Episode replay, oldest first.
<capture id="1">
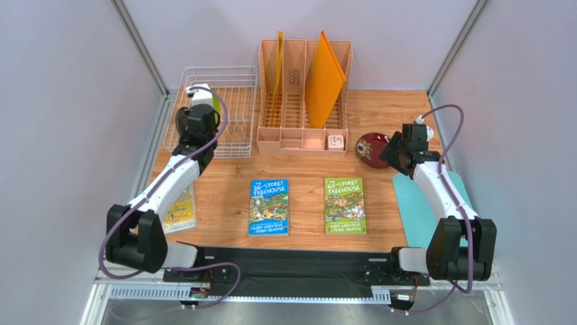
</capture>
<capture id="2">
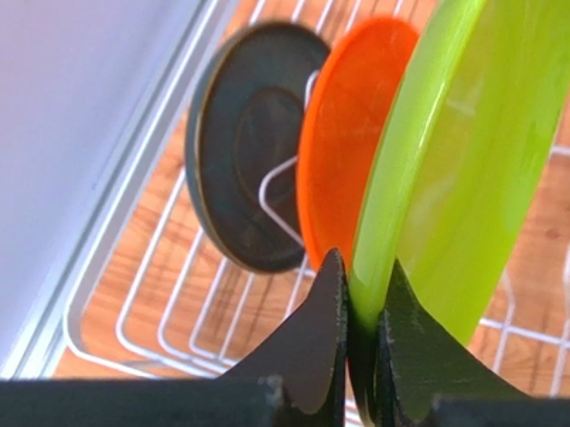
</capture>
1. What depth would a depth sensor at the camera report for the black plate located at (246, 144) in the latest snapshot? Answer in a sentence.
The black plate located at (246, 144) in the latest snapshot has a depth from the camera of 32.9cm.
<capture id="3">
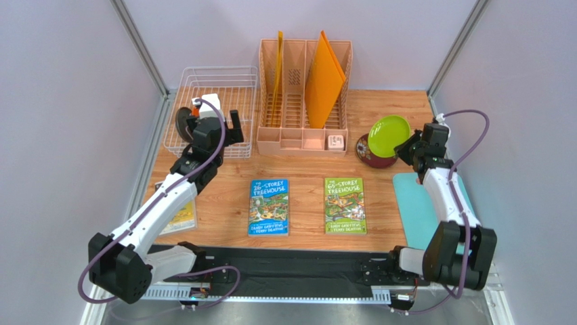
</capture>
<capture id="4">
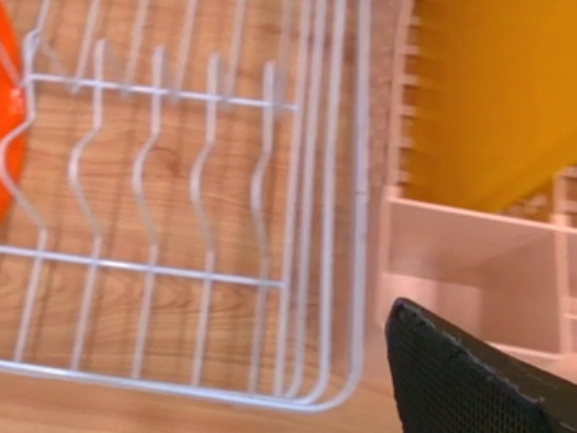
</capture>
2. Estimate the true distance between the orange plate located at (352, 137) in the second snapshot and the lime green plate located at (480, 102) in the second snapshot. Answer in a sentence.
A string stretched from the orange plate located at (352, 137) in the second snapshot to the lime green plate located at (480, 102) in the second snapshot would measure 12.5cm.
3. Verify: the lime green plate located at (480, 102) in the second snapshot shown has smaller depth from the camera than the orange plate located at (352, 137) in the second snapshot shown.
yep
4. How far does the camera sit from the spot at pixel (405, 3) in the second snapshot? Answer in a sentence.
The camera is separated from the spot at pixel (405, 3) in the second snapshot by 43.9cm.
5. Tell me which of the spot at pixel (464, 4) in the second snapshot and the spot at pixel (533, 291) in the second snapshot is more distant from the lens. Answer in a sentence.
Comparing how far the spot at pixel (464, 4) in the second snapshot and the spot at pixel (533, 291) in the second snapshot are from the camera, the farther is the spot at pixel (533, 291) in the second snapshot.
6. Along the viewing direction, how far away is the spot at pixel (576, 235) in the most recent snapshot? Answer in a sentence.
From the lens, the spot at pixel (576, 235) in the most recent snapshot is about 35.6cm away.
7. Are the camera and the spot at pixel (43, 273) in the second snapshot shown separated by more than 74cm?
nope
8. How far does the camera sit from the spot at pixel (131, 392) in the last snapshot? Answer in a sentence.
The depth of the spot at pixel (131, 392) in the last snapshot is 37.0cm.
